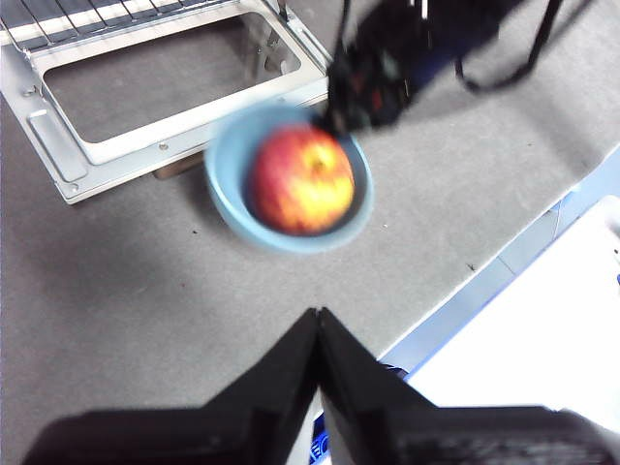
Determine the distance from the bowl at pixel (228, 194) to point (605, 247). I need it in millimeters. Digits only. 441
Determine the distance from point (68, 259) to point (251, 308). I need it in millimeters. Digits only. 151
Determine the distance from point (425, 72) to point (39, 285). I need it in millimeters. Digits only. 323
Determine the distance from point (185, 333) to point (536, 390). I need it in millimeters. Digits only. 321
